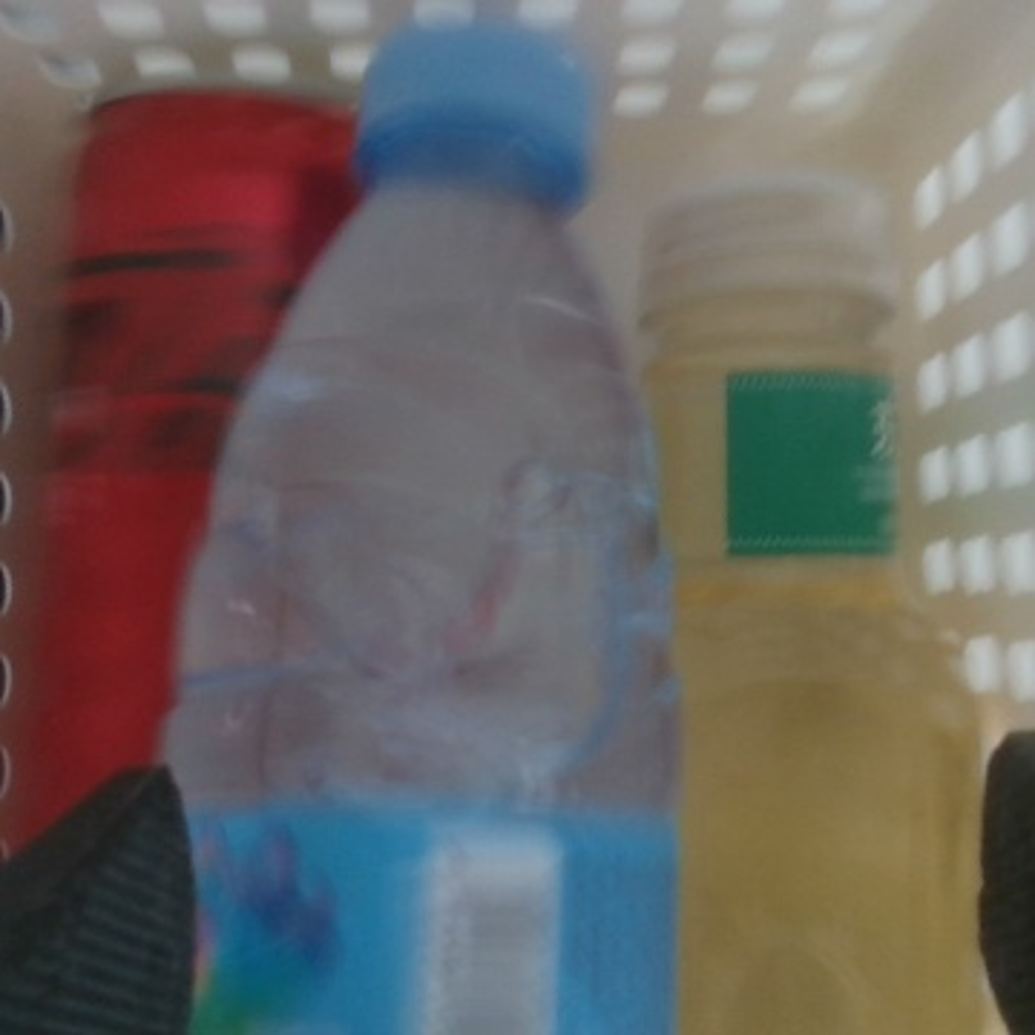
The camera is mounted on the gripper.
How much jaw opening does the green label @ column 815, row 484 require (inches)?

1.0 in

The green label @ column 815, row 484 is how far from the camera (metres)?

0.193 m

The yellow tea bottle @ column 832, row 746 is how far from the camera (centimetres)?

18.5 cm

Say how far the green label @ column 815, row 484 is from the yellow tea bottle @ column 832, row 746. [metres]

0.038 m

